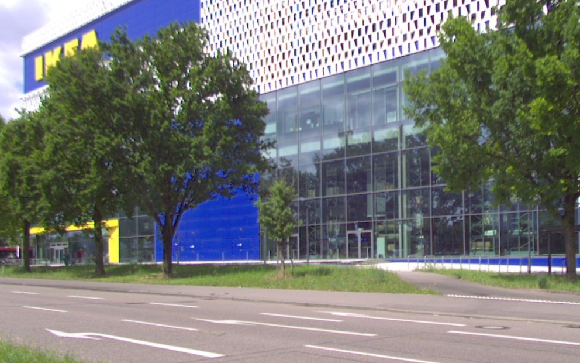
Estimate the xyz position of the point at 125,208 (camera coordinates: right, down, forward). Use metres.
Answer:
(-10.60, 1.79, 39.51)

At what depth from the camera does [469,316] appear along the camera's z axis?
14.7 m

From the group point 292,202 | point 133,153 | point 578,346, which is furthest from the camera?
point 133,153

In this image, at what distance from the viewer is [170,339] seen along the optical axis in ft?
33.6

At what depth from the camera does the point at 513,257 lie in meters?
37.3

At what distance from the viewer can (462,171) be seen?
25.5 m

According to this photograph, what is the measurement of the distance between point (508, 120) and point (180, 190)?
1973 centimetres

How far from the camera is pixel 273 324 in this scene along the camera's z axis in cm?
1310

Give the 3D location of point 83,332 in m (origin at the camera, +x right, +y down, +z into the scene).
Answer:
(-3.95, 2.83, 11.49)

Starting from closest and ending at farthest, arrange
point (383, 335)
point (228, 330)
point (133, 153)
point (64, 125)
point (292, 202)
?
1. point (383, 335)
2. point (228, 330)
3. point (292, 202)
4. point (64, 125)
5. point (133, 153)

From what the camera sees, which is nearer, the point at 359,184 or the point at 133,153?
the point at 133,153

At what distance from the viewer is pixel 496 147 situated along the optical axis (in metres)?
25.4

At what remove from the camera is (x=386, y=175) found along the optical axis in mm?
57114

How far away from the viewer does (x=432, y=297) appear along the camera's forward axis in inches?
770

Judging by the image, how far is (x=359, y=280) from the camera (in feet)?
86.8

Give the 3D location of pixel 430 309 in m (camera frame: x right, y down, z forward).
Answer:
(4.06, 3.58, 16.34)

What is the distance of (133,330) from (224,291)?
14.2 metres

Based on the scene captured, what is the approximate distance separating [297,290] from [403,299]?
646 centimetres

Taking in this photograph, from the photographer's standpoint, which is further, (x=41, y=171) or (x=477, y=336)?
(x=41, y=171)

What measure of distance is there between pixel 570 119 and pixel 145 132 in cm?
2145

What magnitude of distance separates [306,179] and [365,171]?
398 inches

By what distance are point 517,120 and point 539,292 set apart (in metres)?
6.47

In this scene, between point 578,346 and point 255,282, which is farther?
point 255,282
